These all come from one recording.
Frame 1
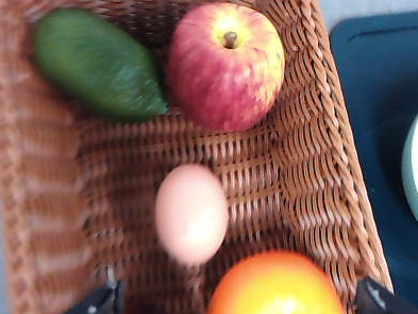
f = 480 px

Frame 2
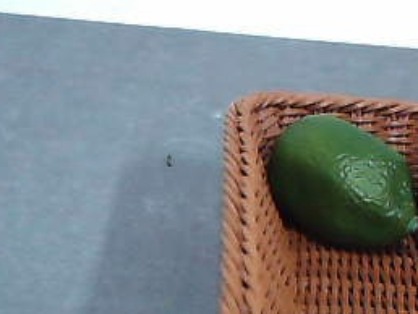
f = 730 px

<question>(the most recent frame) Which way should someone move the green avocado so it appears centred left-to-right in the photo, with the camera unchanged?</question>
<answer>Left.</answer>
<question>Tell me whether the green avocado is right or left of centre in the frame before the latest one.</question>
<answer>Left.</answer>
